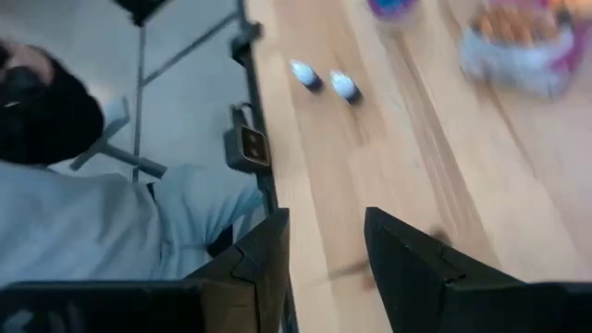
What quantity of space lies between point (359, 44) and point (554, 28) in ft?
0.57

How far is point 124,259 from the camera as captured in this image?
61.3 cm

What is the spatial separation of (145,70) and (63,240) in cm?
204.4

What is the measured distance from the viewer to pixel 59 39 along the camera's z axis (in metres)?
3.37

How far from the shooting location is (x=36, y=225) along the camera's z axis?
505 millimetres

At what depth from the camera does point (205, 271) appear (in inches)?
2.43

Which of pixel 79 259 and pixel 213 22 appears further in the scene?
pixel 213 22

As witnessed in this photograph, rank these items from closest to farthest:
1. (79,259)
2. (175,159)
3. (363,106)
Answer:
(363,106)
(79,259)
(175,159)

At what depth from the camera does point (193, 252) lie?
0.72 m

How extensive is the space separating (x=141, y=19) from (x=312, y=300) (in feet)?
2.18

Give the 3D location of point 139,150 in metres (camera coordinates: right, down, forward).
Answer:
(-1.066, -0.120, 2.003)

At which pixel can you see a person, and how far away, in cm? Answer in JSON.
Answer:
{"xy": [93, 213], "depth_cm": 58.6}

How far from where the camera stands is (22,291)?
3.5 centimetres

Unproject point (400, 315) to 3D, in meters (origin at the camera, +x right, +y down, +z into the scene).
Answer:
(0.027, 0.039, 0.078)

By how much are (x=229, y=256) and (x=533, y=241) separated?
0.779 ft

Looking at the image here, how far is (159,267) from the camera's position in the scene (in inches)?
26.56

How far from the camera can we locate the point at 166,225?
0.72m
